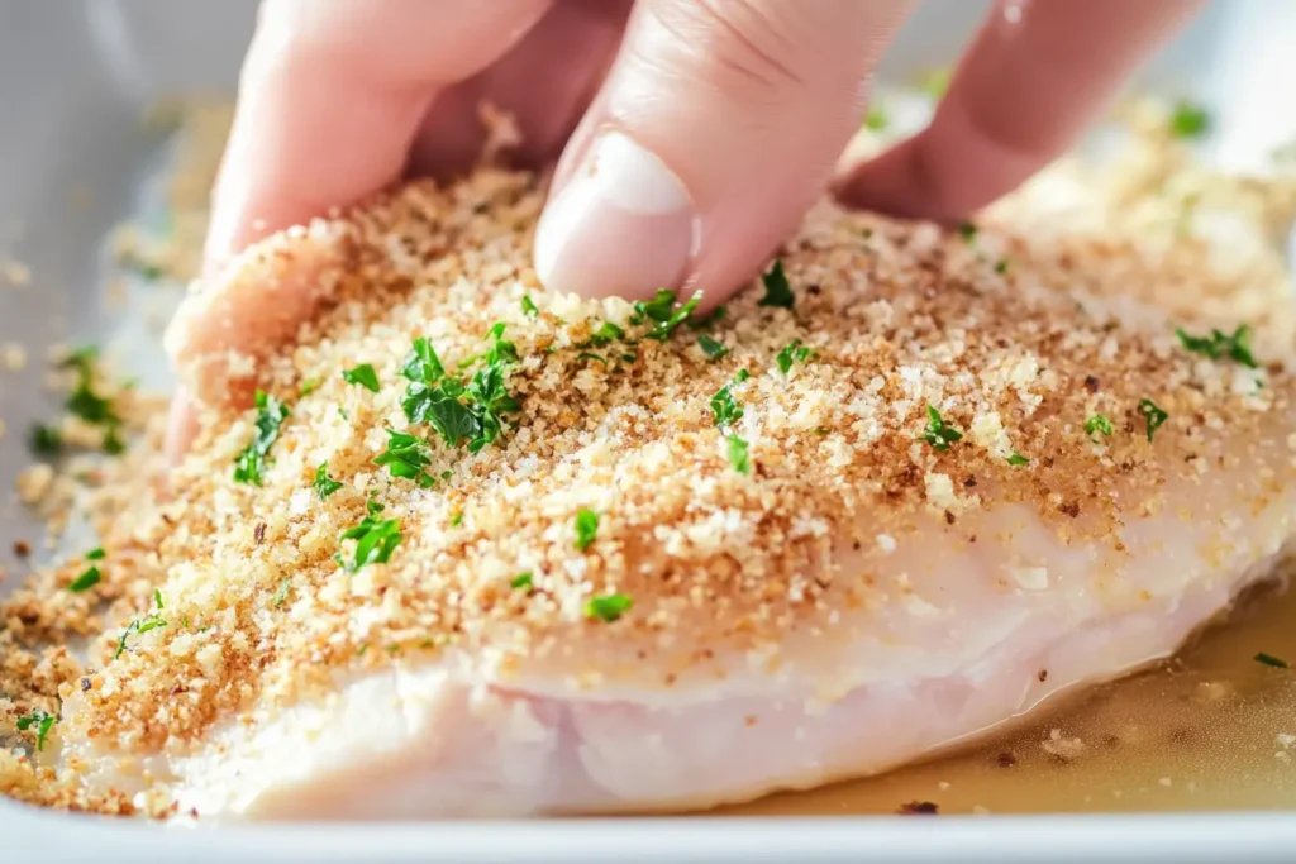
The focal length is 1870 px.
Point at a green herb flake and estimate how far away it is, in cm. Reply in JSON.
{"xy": [261, 439], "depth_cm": 19.0}
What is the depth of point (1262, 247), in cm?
23.6
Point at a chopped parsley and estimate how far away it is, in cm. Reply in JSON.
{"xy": [460, 396], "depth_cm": 17.8}
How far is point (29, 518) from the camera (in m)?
0.21
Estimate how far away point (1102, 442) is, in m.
0.18
